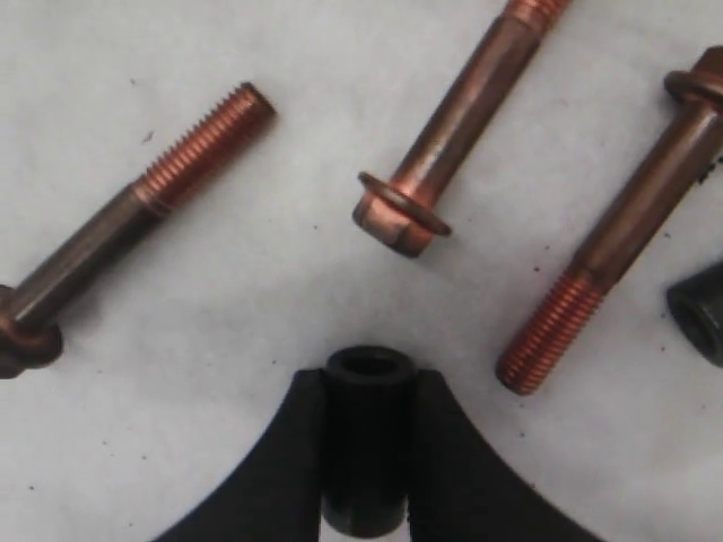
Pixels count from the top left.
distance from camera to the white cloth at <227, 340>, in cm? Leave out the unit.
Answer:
11.8
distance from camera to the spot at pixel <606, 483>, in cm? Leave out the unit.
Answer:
12.6
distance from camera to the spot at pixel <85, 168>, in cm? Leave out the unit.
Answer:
11.0
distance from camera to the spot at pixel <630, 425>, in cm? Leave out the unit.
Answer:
12.3
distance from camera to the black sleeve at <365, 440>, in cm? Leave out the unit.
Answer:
10.2
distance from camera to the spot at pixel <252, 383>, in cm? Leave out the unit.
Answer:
12.0
